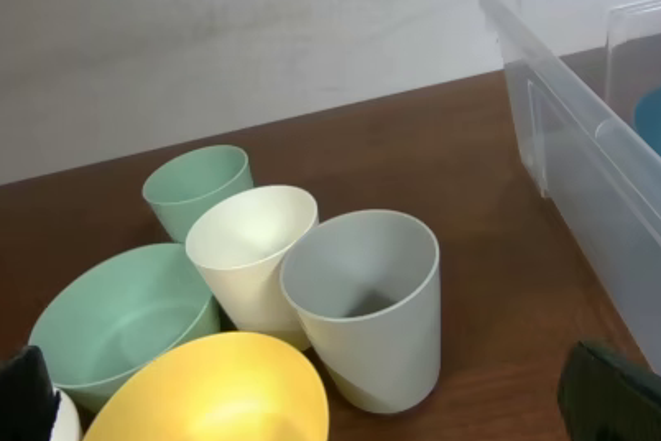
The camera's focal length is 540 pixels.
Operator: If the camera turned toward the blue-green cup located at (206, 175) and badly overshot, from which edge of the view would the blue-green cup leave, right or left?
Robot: Right
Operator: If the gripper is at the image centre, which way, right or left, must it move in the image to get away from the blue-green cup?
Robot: Right
